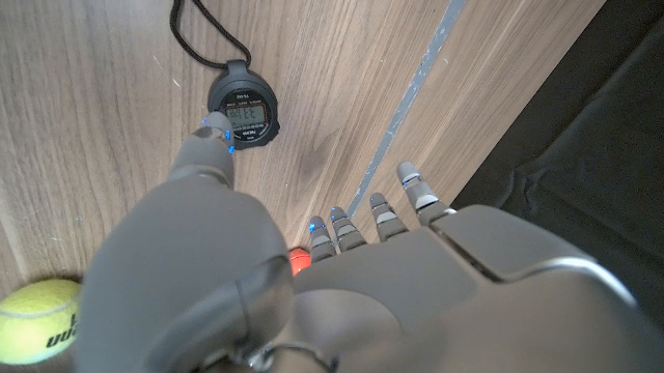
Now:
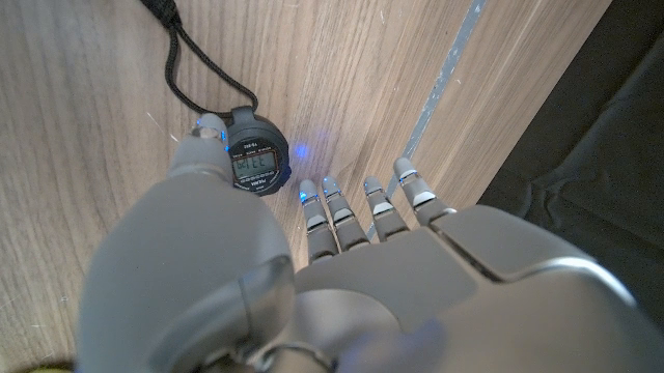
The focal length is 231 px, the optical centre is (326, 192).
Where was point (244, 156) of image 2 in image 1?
[236, 106]
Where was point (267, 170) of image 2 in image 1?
[257, 122]
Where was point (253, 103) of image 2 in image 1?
[247, 58]
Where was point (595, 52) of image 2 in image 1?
[588, 45]
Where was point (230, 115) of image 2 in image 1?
[226, 67]
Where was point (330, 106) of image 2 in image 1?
[319, 70]
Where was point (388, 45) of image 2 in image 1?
[376, 16]
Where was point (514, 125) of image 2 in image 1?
[503, 113]
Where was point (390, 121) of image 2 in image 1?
[377, 93]
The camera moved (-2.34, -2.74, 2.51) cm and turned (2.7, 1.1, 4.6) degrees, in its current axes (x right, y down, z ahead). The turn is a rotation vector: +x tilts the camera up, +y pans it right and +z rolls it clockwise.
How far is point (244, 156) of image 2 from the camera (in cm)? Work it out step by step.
Same point in image 1: (236, 106)
Lens distortion: small, but non-square pixels can throw off triangulation
Estimated depth ~ 17.6 cm
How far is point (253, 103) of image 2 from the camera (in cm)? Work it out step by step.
Same point in image 1: (247, 58)
Lens distortion: small, but non-square pixels can throw off triangulation
Estimated depth ~ 17.2 cm
